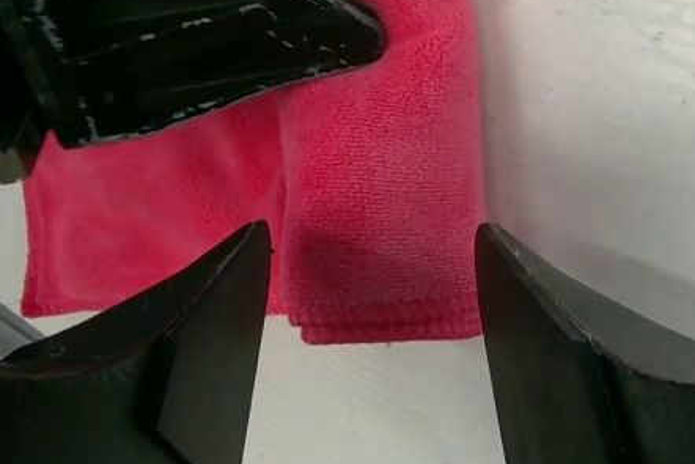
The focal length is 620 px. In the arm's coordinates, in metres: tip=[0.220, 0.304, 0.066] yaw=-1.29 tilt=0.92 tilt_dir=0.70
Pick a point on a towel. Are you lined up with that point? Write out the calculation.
Towel: pixel (359, 162)
Going straight down, the gripper lands at: (404, 227)
Offset right in the image: about -0.012 m
Offset up in the image: about 0.017 m
Image right, in the arm's axes = (cos(yaw), sin(yaw)) = (cos(-1.29), sin(-1.29)) = (0.277, -0.961)
Image up, in the arm's axes = (-sin(yaw), cos(yaw)) = (0.961, 0.277)
Move = offset right * image right + offset up * image up = -0.012 * (0.277, -0.961) + 0.017 * (0.961, 0.277) = (0.013, 0.016) m
Goal = tip + move = (0.220, 0.304) + (0.013, 0.016) = (0.233, 0.320) m
Distance to move = sqrt(0.013^2 + 0.016^2) = 0.021 m
Lined up (within 0.02 m)? 0.021 >= 0.02, so no
